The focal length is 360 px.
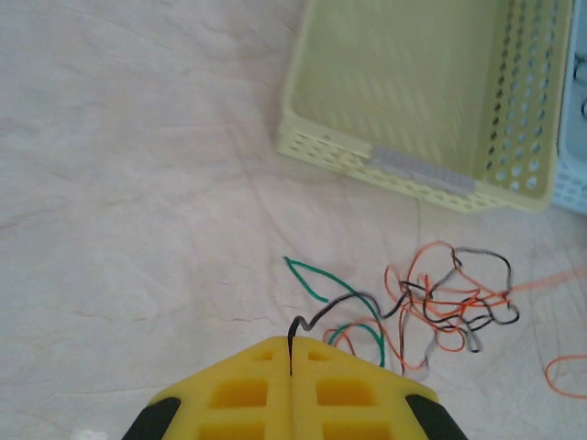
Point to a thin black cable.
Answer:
(291, 335)

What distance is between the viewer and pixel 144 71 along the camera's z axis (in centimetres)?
29.2

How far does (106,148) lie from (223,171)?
9.0 centimetres

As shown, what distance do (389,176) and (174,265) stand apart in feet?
0.596

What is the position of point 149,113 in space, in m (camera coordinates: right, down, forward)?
(-0.111, -0.087, 0.288)

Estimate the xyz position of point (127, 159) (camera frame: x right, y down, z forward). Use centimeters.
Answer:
(-12.5, -4.8, 27.9)

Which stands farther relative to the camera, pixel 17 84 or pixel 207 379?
pixel 17 84

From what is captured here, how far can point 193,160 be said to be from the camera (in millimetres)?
290

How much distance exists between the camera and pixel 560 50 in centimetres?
28.7

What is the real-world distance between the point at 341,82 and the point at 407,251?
0.164 metres

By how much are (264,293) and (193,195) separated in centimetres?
9.6

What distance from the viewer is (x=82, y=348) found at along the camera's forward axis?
0.253 meters

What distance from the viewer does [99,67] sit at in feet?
0.933

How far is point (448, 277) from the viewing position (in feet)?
1.064

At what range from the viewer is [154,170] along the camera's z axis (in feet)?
0.925

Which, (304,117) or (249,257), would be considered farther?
(304,117)

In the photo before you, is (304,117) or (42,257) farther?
(304,117)

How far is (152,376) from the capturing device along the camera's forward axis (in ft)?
0.853
